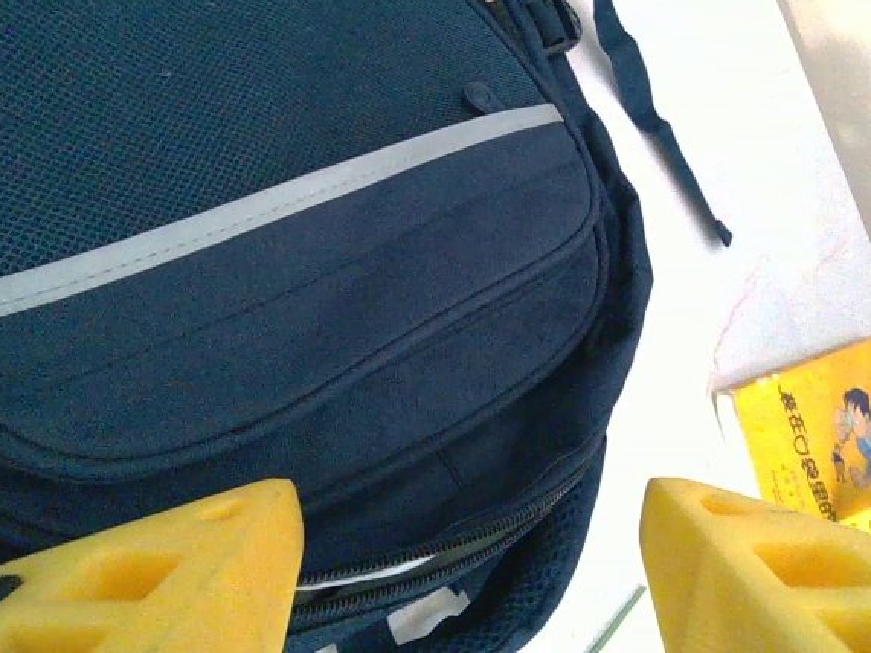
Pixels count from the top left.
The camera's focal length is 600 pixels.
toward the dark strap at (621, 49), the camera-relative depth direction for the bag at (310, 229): farther
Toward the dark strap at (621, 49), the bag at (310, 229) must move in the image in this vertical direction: up.
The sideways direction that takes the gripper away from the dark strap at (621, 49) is left.
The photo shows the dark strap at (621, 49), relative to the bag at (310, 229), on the right.
